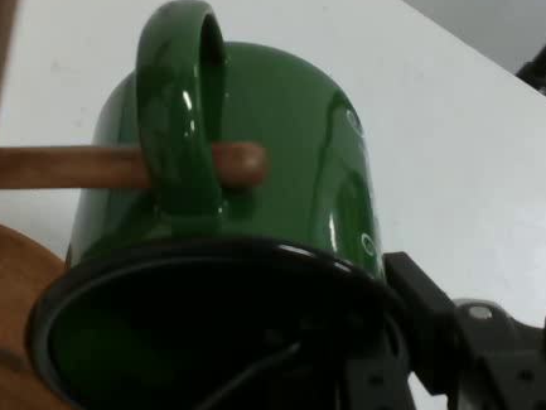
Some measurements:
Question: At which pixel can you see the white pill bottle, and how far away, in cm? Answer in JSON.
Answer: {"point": null, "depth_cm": null}

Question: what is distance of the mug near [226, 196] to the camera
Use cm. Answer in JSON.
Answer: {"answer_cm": 15.0}

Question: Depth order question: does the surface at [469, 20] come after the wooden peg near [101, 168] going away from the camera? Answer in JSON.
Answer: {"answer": true}

